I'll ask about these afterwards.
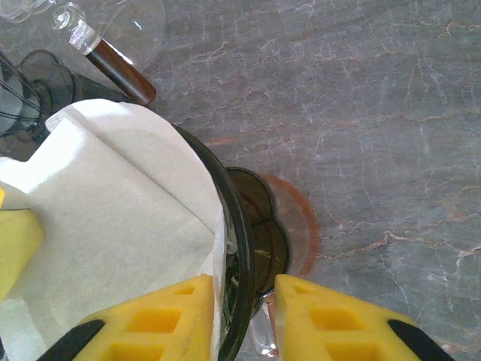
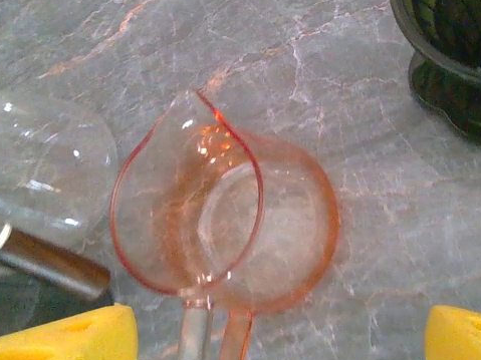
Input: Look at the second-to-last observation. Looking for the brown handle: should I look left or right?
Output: Left.
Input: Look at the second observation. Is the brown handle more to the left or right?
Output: Left.
